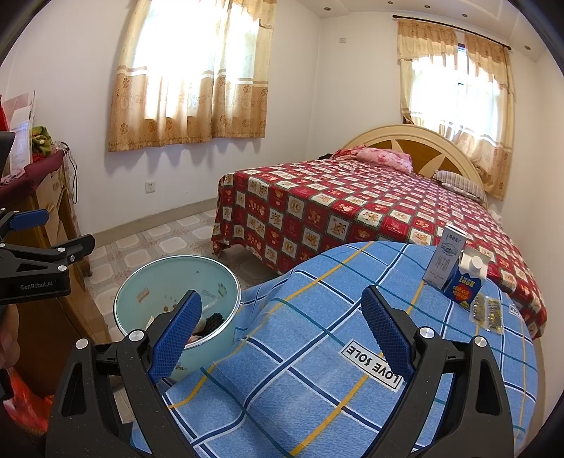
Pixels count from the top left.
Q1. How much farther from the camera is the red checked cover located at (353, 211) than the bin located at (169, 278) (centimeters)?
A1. 33 cm.

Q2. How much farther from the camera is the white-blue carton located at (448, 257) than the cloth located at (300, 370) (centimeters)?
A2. 13 cm.

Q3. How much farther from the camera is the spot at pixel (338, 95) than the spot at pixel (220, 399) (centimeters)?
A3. 218 cm.

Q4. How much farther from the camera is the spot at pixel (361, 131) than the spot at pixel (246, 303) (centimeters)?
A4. 184 cm.

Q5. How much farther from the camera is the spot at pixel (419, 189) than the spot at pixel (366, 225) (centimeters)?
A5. 61 cm.

